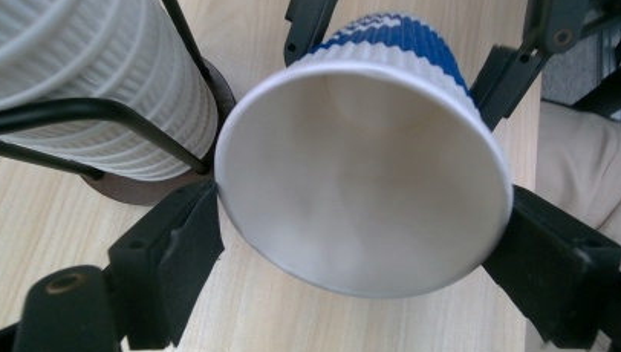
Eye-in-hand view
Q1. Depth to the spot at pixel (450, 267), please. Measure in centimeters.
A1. Estimated at 8.3 centimeters.

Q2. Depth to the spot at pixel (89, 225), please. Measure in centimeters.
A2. Estimated at 20.9 centimeters.

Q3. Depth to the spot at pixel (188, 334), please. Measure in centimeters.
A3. Estimated at 20.2 centimeters.

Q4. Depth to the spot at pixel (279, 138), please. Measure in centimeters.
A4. Estimated at 10.2 centimeters.

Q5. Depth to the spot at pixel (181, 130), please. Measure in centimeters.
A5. Estimated at 16.2 centimeters.

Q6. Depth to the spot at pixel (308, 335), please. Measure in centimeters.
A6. Estimated at 20.7 centimeters.

